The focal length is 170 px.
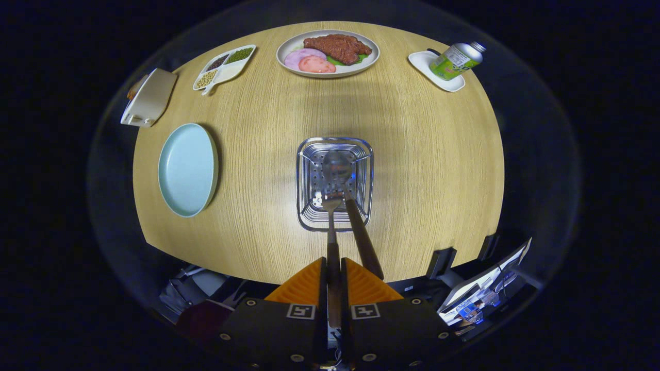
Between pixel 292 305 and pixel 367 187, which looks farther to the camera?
pixel 367 187

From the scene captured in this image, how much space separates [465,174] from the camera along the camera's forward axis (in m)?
0.26

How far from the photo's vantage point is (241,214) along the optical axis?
10.44 inches

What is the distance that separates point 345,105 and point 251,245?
0.33m

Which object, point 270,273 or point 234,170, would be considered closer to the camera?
point 234,170

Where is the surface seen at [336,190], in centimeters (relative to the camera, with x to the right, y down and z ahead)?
(0.3, -0.3, 25.1)

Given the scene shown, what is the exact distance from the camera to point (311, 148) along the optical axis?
24.8 centimetres

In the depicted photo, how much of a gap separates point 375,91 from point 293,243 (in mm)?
337

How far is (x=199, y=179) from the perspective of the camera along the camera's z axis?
0.25m

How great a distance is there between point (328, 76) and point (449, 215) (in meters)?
0.36

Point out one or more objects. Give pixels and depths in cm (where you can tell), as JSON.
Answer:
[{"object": "spoon", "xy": [361, 239]}, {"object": "white lidded container", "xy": [149, 98]}, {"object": "wire cutlery holder", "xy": [309, 180]}, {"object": "fork", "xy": [332, 226]}, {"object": "light blue plate", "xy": [188, 170]}, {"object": "wooden table", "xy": [423, 170], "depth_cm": 26.0}]

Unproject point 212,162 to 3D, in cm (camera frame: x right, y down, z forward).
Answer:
(-19.9, -5.6, 22.1)

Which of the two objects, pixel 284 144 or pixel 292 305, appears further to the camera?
pixel 284 144

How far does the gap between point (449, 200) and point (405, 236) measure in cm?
11.9

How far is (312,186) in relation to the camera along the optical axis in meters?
0.26

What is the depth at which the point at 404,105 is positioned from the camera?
24.5cm

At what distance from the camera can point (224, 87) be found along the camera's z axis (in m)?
0.24

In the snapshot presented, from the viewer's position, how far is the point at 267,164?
0.26 m
